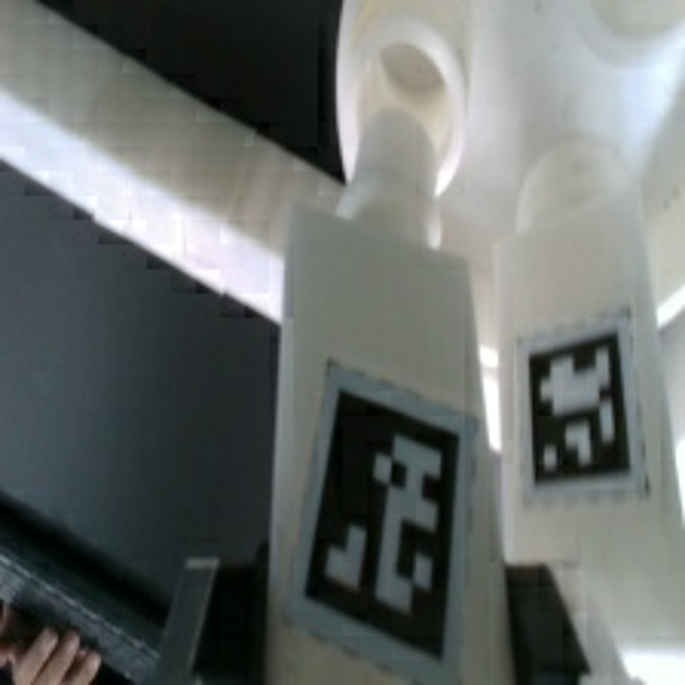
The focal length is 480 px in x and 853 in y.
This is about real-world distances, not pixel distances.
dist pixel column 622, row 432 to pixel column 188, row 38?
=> 151 mm.
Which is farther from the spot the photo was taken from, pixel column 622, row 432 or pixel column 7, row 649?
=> Pixel column 7, row 649.
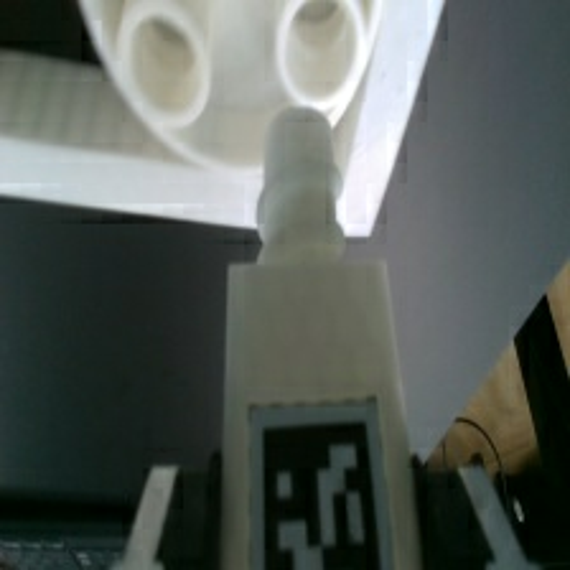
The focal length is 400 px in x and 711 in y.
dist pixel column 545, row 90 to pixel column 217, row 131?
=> 159 mm.
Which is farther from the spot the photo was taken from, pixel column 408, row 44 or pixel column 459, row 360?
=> Pixel column 459, row 360.
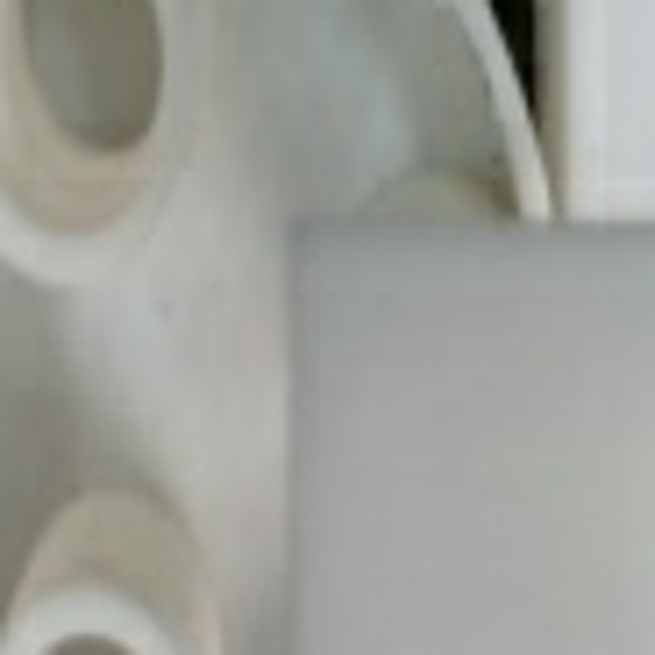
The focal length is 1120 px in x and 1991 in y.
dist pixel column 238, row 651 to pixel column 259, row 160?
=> 46 mm.
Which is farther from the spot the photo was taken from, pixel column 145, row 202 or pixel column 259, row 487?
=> Pixel column 259, row 487.
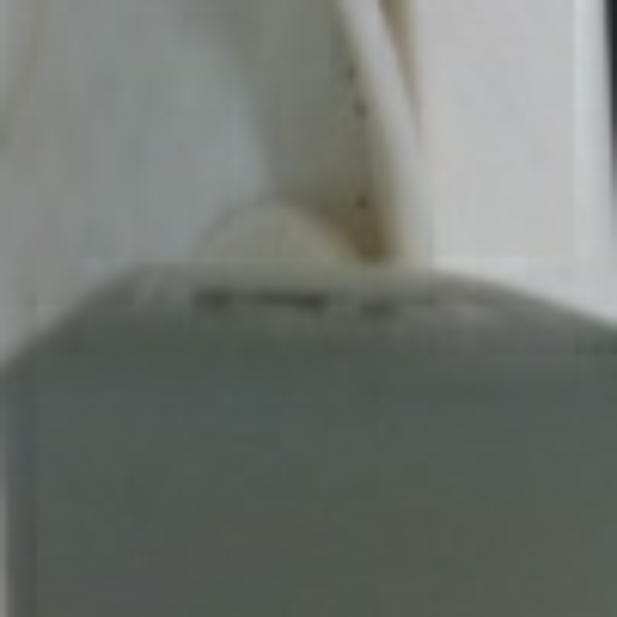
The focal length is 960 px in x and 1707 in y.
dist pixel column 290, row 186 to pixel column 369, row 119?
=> 18 mm.
